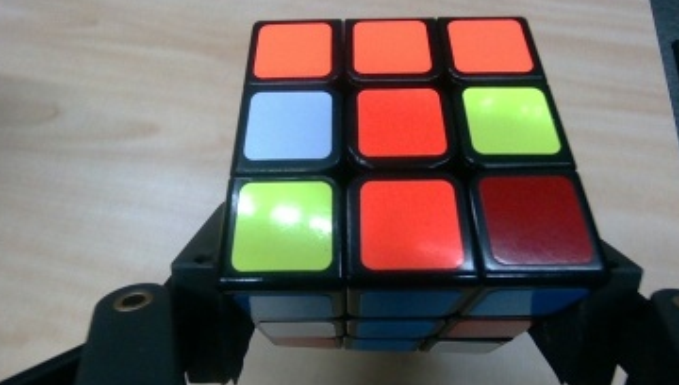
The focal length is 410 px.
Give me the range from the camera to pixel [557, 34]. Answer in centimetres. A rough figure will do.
Looks like 21 centimetres.

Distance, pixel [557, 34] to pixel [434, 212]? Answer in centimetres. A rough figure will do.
It's about 20 centimetres.

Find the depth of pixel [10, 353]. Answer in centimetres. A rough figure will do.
It's roughly 14 centimetres from the lens.

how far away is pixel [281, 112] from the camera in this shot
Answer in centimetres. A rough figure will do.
Its depth is about 7 centimetres.

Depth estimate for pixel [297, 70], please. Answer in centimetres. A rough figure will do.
Its depth is about 8 centimetres.

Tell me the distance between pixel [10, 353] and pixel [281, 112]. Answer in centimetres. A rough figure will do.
I'd say 14 centimetres.

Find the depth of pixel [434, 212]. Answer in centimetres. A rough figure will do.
It's roughly 6 centimetres from the lens.

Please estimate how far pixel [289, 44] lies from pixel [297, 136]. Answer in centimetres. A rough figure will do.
2 centimetres or so.

